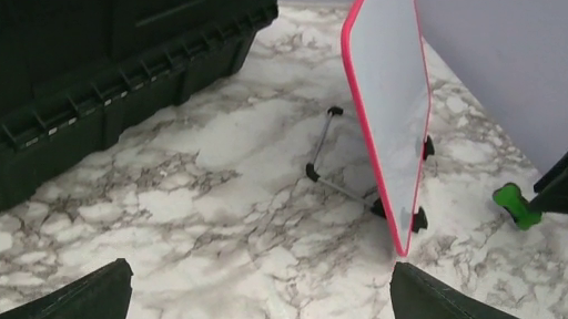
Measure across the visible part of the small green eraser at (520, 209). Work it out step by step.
Physical size ≈ 6.9 cm
Endpoints: (501, 188), (534, 224)
Size in the image = sqrt((534 - 501)^2 + (224 - 188)^2) = 49 px
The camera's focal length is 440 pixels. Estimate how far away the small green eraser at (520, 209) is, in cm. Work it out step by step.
Depth = focal length * physical size / size in the image = 440 * 6.9 / 49 = 62.0 cm
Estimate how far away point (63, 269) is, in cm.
38.5
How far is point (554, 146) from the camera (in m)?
0.768
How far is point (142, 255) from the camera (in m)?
0.419
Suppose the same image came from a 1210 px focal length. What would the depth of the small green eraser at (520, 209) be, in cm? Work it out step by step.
Depth = focal length * physical size / size in the image = 1210 * 6.9 / 49 = 170.4 cm
